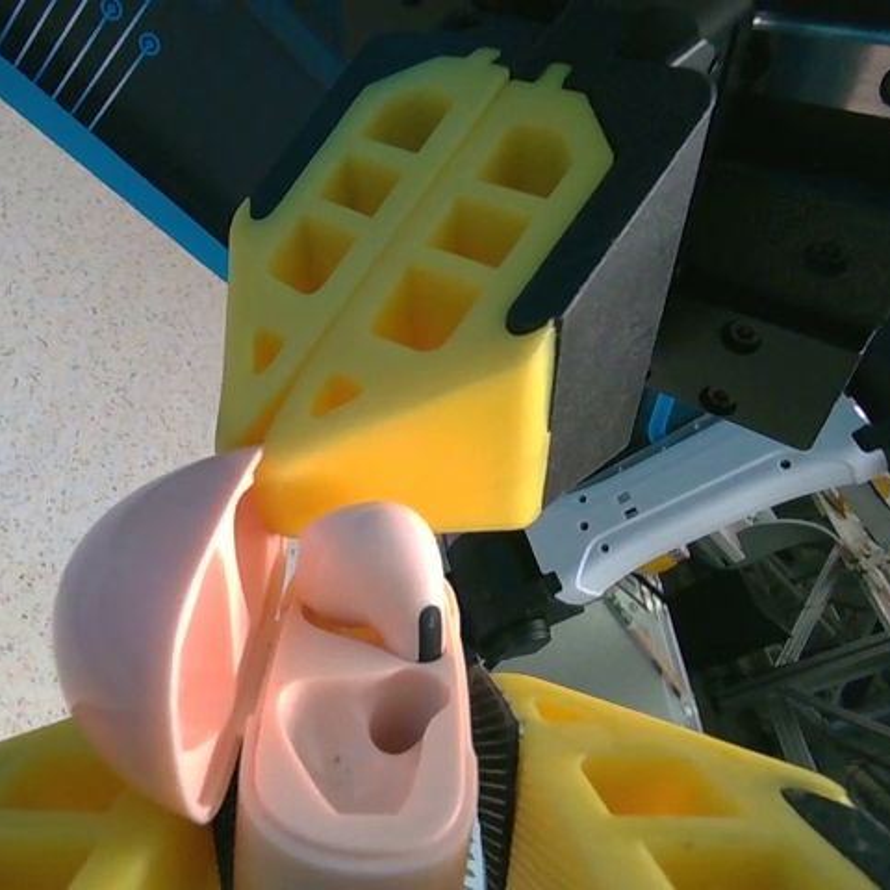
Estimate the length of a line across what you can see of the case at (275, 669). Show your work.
True size ≈ 3.8 cm
Endpoints: (58, 669), (464, 669)
Size in pixels = 464 − 58 = 406 px
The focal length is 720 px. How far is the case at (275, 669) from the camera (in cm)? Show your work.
Distance from the camera = focal length × true size ÷ size in pixels = 720 × 3.8 ÷ 406 = 6.7 cm
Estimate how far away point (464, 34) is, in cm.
10.3
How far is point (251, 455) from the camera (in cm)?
7.9
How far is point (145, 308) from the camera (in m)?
0.553
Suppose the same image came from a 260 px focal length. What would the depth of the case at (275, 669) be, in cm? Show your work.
Distance from the camera = focal length × true size ÷ size in pixels = 260 × 3.8 ÷ 406 = 2.4 cm
